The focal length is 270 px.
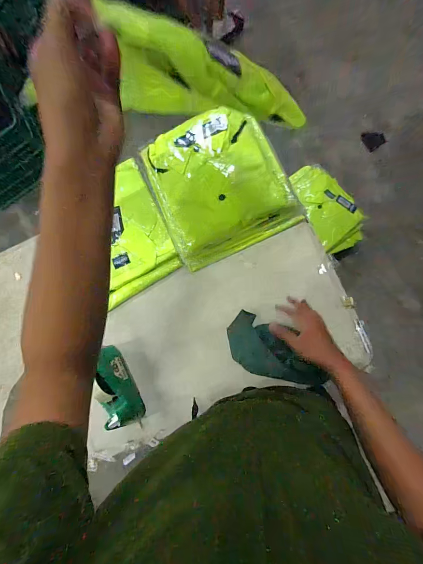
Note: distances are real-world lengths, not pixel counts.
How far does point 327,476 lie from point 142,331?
0.51m

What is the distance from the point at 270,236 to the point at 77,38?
536 millimetres

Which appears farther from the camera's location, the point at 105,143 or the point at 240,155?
the point at 240,155

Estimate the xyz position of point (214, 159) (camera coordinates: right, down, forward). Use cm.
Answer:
(0.6, -29.4, 64.9)

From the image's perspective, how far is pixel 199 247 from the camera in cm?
64.6

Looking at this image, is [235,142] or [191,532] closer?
[191,532]

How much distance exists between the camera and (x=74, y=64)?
0.688 ft

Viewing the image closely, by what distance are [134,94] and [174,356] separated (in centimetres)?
58.3

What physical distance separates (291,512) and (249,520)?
0.180 feet

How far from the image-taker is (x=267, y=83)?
340 millimetres

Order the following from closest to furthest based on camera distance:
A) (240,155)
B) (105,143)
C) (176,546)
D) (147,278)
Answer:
(105,143)
(176,546)
(240,155)
(147,278)

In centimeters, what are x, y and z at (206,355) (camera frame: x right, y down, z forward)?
(-1.3, 18.8, 69.3)

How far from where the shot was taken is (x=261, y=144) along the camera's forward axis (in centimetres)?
65.1

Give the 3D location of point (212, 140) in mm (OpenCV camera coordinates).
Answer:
(3, -345, 661)

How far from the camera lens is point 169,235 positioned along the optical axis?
72.2 centimetres

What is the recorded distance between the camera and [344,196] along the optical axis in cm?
110.6

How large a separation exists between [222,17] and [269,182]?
134.7 centimetres

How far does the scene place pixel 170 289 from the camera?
71.5 centimetres

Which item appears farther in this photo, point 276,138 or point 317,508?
point 276,138

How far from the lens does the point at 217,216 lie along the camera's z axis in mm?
610

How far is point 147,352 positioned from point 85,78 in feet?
2.00

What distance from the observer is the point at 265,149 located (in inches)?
25.77

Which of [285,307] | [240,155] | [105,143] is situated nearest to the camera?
[105,143]
